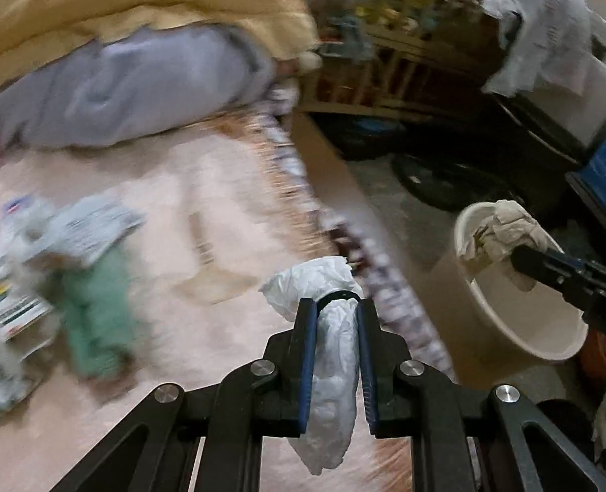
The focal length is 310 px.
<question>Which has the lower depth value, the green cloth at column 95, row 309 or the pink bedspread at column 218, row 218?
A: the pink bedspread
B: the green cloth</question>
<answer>B</answer>
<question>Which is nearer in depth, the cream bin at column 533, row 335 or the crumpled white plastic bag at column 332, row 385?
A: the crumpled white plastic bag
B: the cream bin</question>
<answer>A</answer>
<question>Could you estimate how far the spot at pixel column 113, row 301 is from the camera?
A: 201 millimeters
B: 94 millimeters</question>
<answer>A</answer>
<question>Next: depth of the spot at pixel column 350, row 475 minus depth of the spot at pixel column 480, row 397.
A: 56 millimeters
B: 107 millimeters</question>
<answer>B</answer>
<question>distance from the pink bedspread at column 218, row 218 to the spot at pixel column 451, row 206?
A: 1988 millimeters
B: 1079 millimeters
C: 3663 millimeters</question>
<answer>B</answer>
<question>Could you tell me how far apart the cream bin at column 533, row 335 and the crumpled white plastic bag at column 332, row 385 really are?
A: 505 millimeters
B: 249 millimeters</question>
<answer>A</answer>
